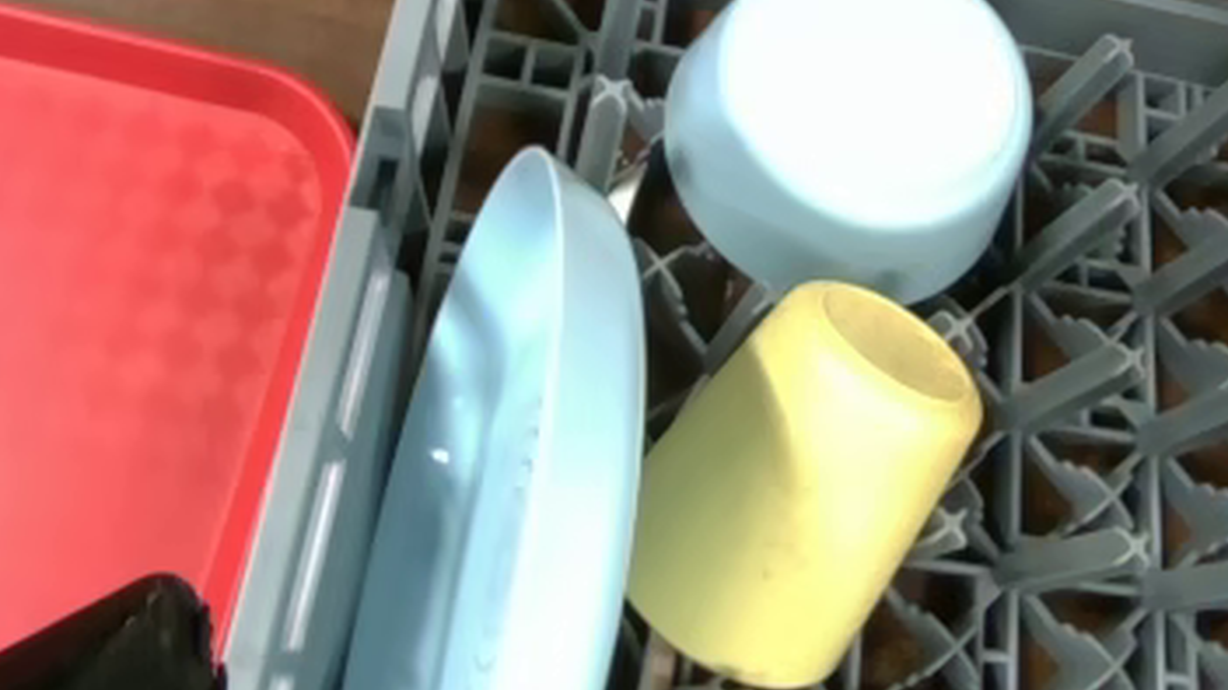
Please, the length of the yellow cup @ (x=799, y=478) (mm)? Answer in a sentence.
The span of the yellow cup @ (x=799, y=478) along its longest direction is 98mm.
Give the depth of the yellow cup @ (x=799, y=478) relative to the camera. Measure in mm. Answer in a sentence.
As far as I can tell, the yellow cup @ (x=799, y=478) is 264mm from the camera.
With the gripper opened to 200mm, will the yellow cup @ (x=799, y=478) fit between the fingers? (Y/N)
Y
